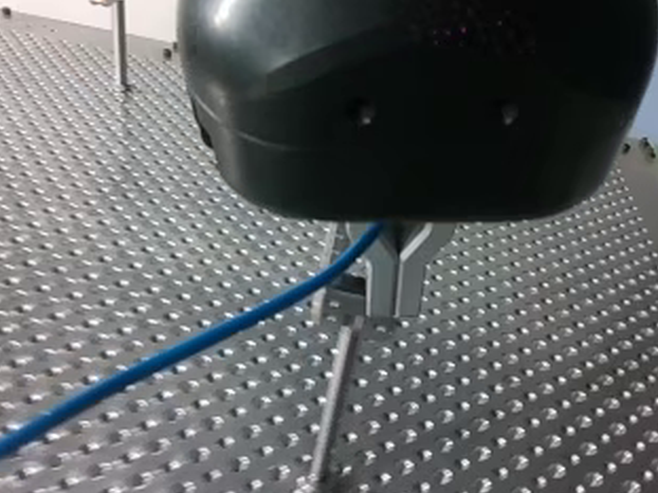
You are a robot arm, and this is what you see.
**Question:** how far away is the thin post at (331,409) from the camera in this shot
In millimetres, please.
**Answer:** 274mm

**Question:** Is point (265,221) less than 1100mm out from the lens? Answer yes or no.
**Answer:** Yes

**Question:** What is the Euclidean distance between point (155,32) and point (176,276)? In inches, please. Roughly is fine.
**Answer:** 20in

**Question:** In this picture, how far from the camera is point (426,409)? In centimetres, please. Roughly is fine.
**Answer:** 35cm

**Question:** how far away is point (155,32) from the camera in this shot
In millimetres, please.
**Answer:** 826mm

